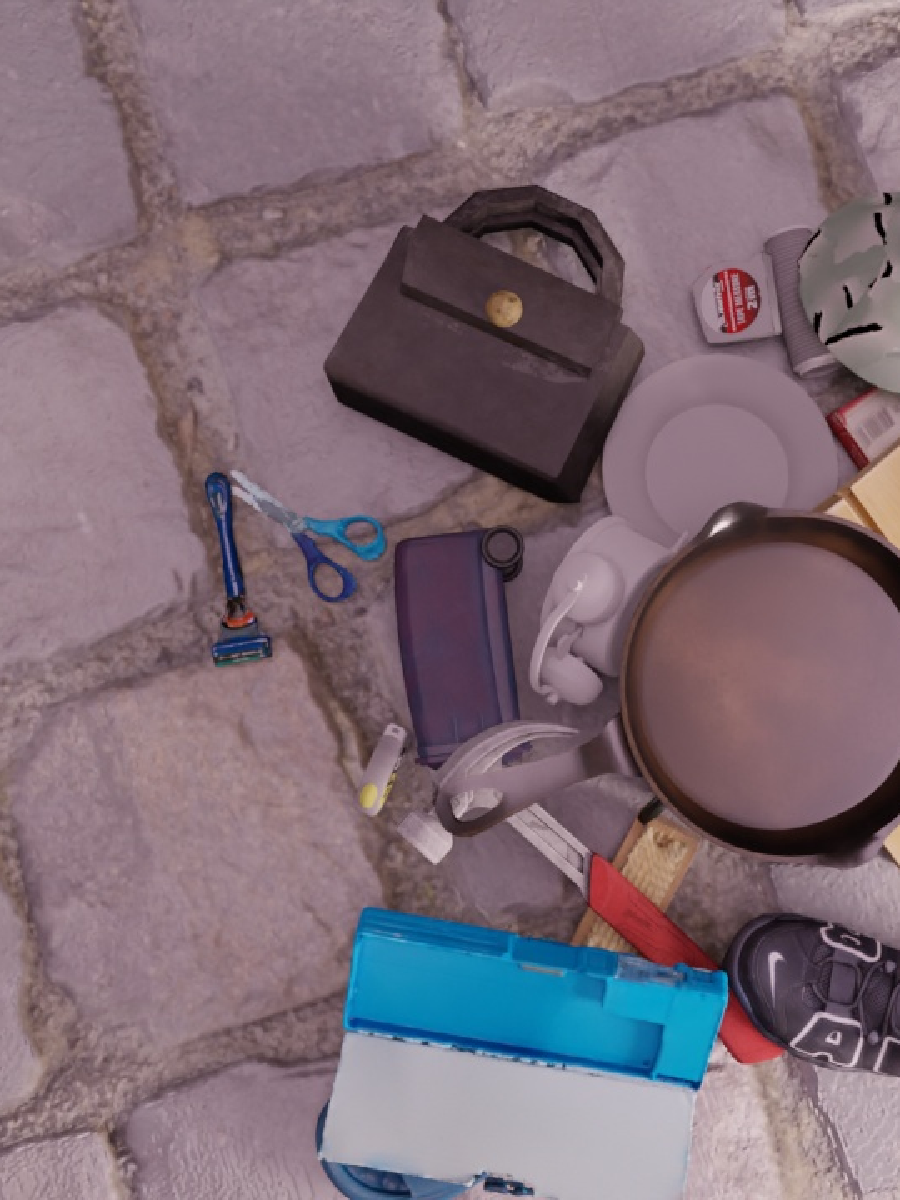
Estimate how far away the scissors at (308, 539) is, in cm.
110.9
